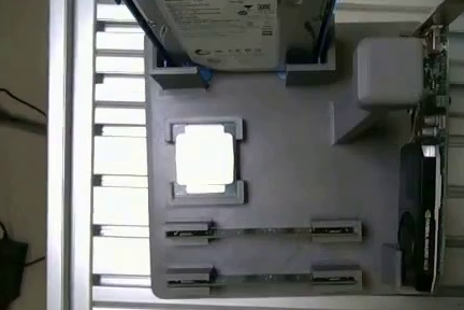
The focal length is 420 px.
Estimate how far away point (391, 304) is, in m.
0.334
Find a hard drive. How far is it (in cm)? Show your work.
Pixel: (231, 13)
Endpoints: (140, 12), (331, 12)
Size in pixels = 331 - 140 = 191 px
Real size ≈ 10.2 cm
Depth = focal length · real size / size in pixels = 420 · 10.2 / 191 = 22.4 cm
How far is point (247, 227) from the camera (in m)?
0.324
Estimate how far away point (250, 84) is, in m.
0.319
